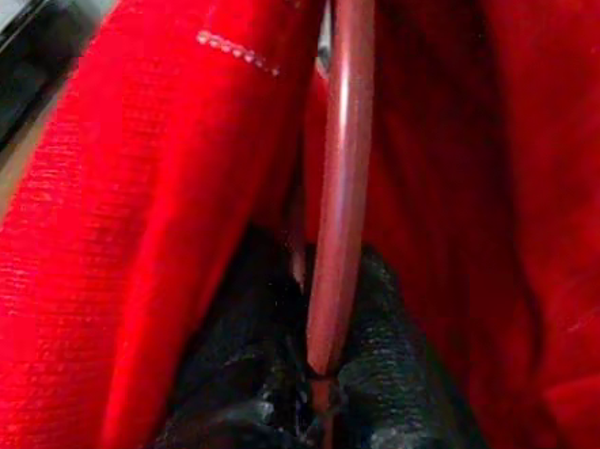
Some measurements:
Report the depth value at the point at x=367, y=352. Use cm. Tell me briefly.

In this image, the depth of the point at x=367, y=352 is roughly 6.5 centimeters.

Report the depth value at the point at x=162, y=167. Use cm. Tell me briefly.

In this image, the depth of the point at x=162, y=167 is roughly 6.4 centimeters.

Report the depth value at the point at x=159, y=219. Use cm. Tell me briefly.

In this image, the depth of the point at x=159, y=219 is roughly 6.4 centimeters.

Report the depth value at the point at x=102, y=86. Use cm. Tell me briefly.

In this image, the depth of the point at x=102, y=86 is roughly 6.5 centimeters.

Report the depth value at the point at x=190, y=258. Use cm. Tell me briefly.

In this image, the depth of the point at x=190, y=258 is roughly 6.6 centimeters.

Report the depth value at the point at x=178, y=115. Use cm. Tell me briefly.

In this image, the depth of the point at x=178, y=115 is roughly 6.5 centimeters.

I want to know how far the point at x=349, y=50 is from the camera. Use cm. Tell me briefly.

The camera is separated from the point at x=349, y=50 by 6.4 centimeters.

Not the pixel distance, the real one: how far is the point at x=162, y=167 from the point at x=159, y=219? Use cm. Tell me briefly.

The estimated distance from the point at x=159, y=219 to the point at x=162, y=167 is 0.6 centimeters.

